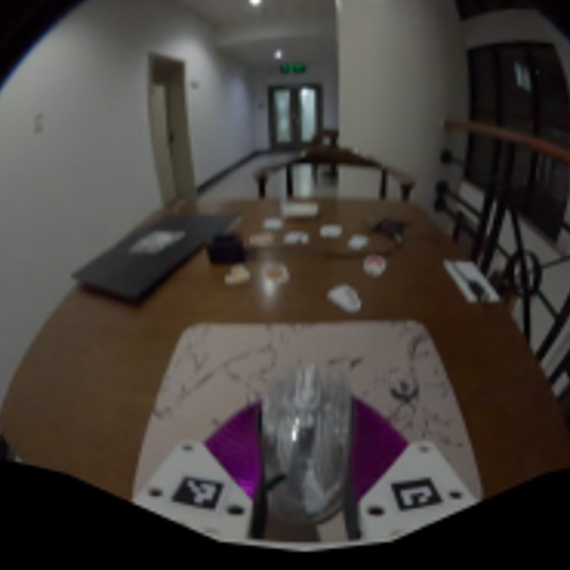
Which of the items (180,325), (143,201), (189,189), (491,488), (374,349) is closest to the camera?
(491,488)

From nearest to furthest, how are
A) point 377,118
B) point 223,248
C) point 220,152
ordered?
point 223,248 → point 377,118 → point 220,152

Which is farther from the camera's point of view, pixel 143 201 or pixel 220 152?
pixel 220 152

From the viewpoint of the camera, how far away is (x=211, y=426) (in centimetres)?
18.7

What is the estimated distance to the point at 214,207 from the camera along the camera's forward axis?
2.106ft

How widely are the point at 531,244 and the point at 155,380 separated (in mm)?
4000

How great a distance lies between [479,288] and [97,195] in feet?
8.279

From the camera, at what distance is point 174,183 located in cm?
346.6

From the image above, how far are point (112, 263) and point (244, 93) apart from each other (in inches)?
250.59

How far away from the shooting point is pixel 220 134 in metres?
4.269

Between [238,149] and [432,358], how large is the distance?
20.051 feet

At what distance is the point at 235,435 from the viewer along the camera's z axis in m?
0.114

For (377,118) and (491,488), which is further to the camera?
(377,118)

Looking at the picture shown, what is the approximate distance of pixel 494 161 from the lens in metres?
0.761

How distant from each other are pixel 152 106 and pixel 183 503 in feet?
11.523

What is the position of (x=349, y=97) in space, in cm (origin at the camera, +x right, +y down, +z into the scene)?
(37.3, -119.9, 135.2)

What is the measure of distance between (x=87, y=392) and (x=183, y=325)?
0.470 feet

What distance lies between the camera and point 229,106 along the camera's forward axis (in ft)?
14.284

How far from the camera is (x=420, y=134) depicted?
3.764ft

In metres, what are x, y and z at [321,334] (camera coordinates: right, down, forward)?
(0.037, 0.049, 0.267)

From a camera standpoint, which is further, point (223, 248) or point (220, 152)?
point (220, 152)

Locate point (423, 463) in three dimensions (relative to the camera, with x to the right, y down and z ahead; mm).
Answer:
(56, 73, 82)

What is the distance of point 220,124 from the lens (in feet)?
13.724
